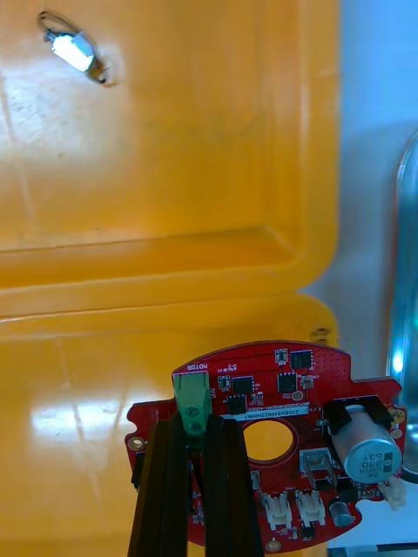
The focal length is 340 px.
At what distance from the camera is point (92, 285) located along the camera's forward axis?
16.4 centimetres

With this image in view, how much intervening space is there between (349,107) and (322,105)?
0.077 meters

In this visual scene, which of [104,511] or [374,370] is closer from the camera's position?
[374,370]

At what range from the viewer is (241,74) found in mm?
195

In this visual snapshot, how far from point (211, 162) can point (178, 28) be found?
74mm

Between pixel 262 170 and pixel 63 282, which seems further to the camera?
pixel 262 170

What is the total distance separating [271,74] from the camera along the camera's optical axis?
0.637 ft

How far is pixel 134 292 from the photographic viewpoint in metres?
0.165

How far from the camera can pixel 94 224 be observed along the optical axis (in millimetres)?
220

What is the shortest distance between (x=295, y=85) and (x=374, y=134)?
0.300 feet

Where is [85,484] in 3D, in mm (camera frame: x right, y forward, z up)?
(-96, 283, -179)

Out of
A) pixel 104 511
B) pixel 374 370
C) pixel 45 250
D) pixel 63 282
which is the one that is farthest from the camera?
pixel 104 511

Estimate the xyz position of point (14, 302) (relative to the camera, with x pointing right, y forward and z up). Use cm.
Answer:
(-9.1, 16.7, -1.6)

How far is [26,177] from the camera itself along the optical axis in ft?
0.693

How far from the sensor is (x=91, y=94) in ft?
0.649

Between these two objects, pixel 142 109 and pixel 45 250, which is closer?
pixel 142 109

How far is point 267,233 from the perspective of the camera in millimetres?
213

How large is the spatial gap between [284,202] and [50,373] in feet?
0.668

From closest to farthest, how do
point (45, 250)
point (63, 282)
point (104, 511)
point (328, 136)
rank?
1. point (328, 136)
2. point (63, 282)
3. point (45, 250)
4. point (104, 511)

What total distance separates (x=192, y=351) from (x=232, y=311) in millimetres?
91

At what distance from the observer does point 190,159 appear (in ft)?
0.686

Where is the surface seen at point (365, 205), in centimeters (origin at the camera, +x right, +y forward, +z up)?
(10.6, 21.9, 4.1)

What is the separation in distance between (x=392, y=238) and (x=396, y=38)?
11.6cm
